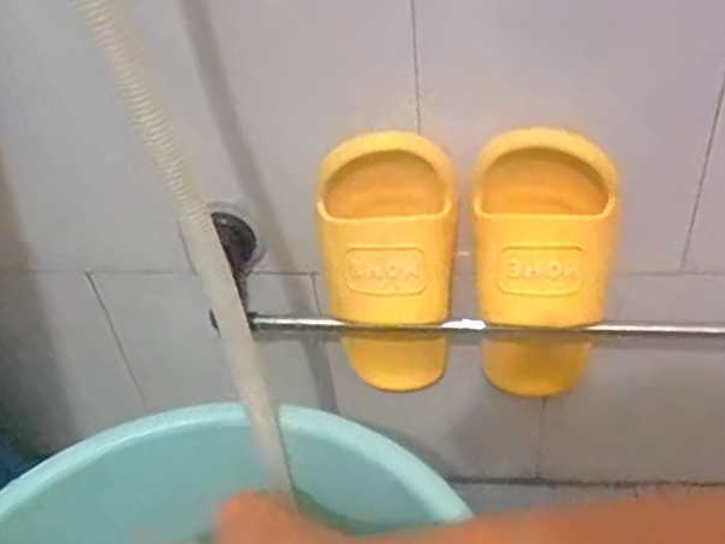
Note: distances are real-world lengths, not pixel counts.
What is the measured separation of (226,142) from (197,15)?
9.2 cm

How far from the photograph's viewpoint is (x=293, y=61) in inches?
19.09

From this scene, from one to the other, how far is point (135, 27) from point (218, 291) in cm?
21.8

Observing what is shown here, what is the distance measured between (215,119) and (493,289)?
0.235 metres

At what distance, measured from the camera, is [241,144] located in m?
0.526

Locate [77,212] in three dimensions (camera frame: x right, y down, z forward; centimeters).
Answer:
(-23.5, -4.9, 59.4)

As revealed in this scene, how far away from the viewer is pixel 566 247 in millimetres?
479

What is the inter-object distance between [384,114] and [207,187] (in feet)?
0.502

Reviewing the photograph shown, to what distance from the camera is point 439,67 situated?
475mm

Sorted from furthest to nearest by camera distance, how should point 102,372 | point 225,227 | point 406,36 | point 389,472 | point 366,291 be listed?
point 102,372
point 225,227
point 366,291
point 406,36
point 389,472

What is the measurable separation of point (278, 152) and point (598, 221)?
0.775 ft

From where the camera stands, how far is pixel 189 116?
0.516 metres

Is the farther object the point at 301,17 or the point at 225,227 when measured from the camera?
the point at 225,227

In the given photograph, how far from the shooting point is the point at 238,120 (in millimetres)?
515

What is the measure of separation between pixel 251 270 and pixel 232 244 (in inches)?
1.12

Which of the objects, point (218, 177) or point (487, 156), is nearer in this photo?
point (487, 156)

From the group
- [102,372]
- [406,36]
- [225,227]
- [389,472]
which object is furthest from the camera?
[102,372]

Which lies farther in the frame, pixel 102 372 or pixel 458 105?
pixel 102 372

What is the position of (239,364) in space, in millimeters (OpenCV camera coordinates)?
(-70, 53, 407)

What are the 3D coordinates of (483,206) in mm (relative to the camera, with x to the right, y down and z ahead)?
(86, -47, 495)

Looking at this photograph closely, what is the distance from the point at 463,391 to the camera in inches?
27.16

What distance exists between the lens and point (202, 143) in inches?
20.82

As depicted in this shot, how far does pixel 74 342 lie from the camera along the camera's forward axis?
2.227 feet
